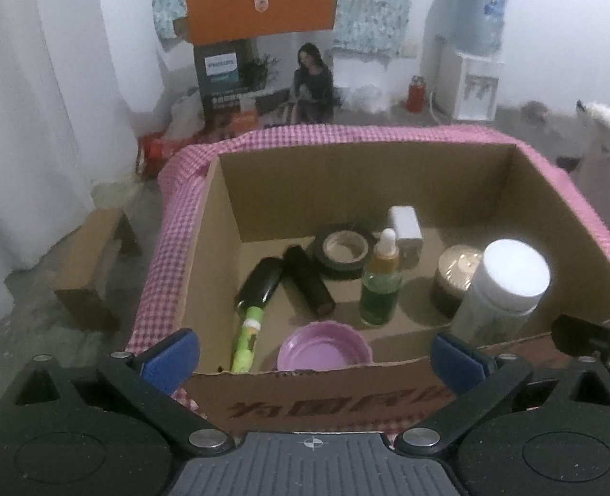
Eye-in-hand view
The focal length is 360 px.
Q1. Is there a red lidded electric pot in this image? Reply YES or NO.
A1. NO.

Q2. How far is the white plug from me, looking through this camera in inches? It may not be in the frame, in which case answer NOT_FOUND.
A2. 12.9 inches.

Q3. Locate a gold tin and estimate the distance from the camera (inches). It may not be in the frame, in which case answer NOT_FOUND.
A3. (455, 271), 11.2 inches

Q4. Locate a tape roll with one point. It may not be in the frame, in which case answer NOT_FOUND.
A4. (344, 249)

